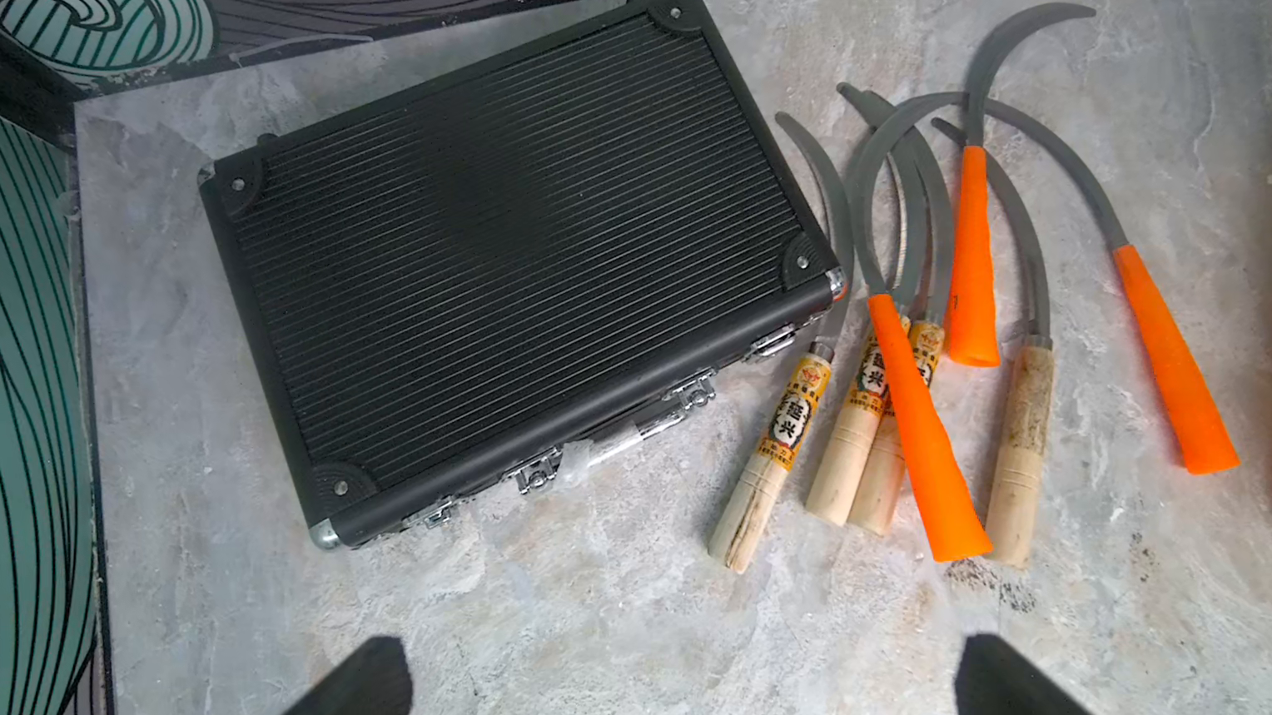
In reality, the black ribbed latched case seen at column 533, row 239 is 0.205 meters wide.
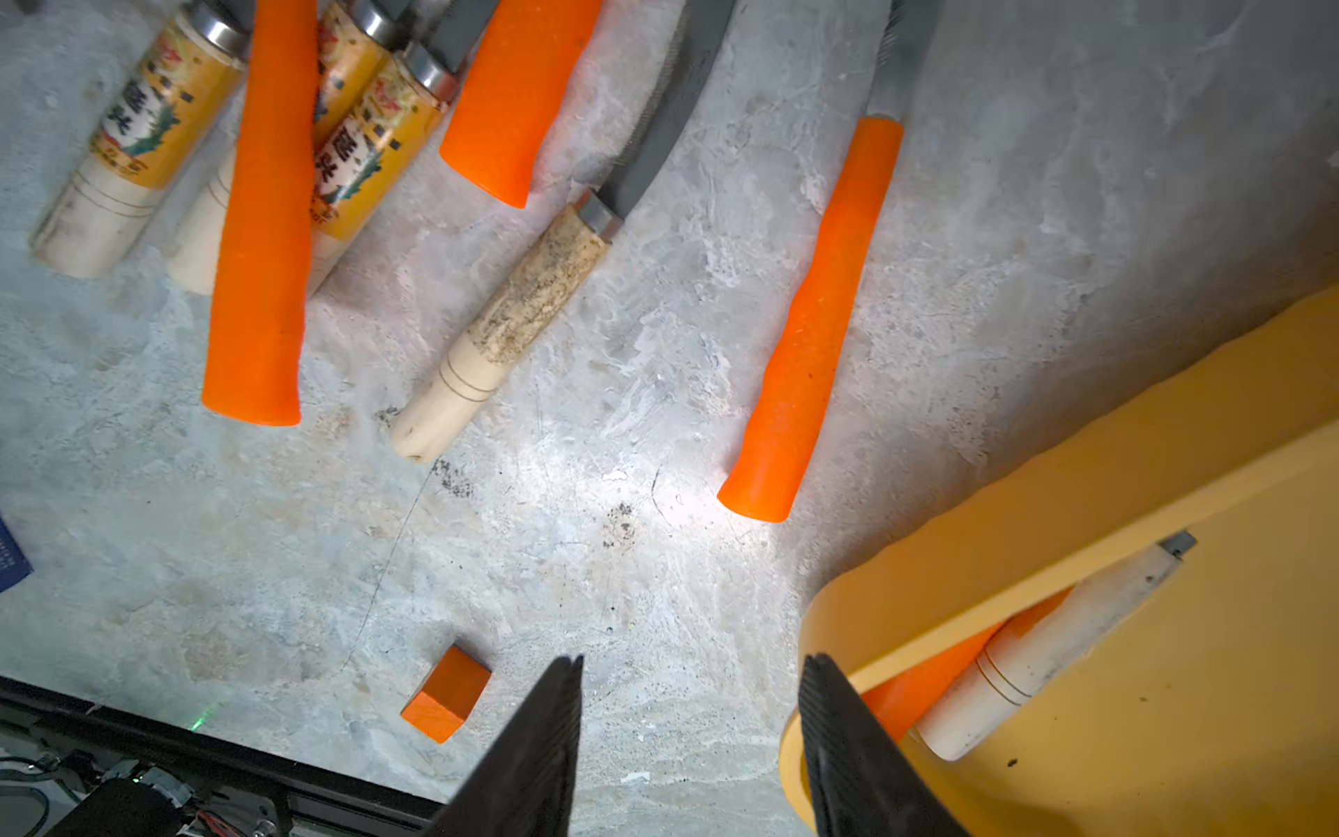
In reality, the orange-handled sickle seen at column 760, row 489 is 0.021 meters wide.
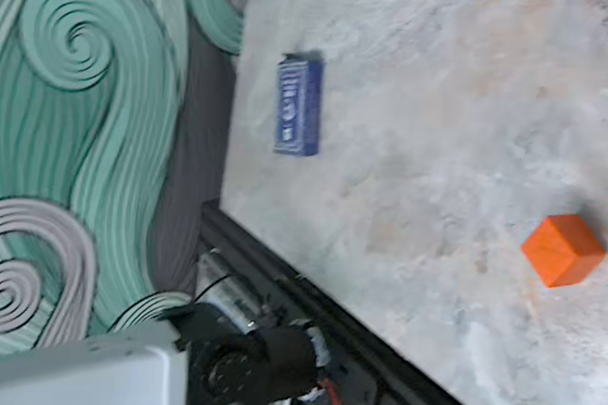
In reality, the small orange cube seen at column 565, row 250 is 0.038 meters wide.
